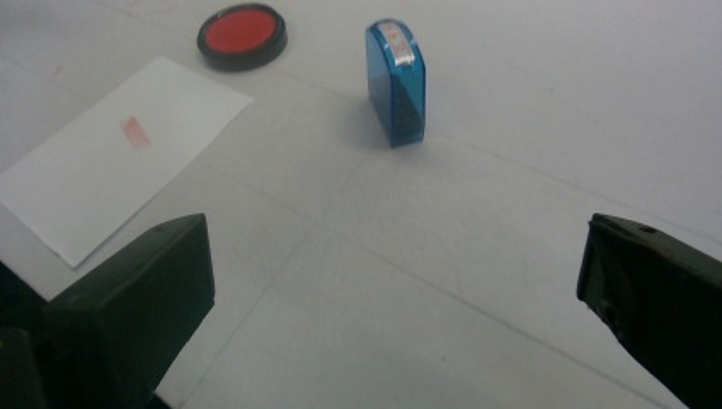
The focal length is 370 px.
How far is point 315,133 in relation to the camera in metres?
0.241

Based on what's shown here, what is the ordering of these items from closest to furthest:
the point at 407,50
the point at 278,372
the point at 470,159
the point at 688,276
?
the point at 688,276
the point at 278,372
the point at 407,50
the point at 470,159

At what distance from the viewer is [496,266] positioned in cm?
18.6

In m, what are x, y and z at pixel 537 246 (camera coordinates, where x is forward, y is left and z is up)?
(0.191, -0.091, -0.022)

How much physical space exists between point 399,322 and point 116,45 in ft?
1.059

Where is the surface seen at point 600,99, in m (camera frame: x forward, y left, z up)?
(0.240, -0.157, 0.068)

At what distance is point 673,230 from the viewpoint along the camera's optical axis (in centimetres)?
19.0

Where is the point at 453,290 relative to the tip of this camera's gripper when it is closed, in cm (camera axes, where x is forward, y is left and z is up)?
(6.9, -3.7, -3.6)

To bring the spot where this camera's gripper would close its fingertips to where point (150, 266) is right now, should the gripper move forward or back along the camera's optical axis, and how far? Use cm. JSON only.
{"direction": "back", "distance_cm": 4.6}

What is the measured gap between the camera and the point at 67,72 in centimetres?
29.5

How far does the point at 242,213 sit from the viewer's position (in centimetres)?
21.3

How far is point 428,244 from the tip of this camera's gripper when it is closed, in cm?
8.8

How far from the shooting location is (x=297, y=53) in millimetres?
286

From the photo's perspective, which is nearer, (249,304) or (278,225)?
(249,304)

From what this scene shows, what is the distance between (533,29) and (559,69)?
47mm

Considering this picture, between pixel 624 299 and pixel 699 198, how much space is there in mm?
179

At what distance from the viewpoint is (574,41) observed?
0.272m

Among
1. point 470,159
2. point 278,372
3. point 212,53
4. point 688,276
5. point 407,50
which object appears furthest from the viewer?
point 212,53

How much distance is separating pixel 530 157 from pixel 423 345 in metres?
0.128

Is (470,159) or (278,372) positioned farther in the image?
(470,159)

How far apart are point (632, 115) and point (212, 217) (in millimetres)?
266

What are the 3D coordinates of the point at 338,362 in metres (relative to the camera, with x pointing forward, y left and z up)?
(0.168, 0.010, -0.072)

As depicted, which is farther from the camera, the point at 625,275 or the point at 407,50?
the point at 407,50

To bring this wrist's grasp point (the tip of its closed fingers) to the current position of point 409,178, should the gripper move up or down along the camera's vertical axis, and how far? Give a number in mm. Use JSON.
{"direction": "up", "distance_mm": 22}

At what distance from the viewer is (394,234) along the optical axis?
0.200m

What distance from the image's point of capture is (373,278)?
18.8 centimetres

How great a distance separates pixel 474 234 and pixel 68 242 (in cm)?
22.8
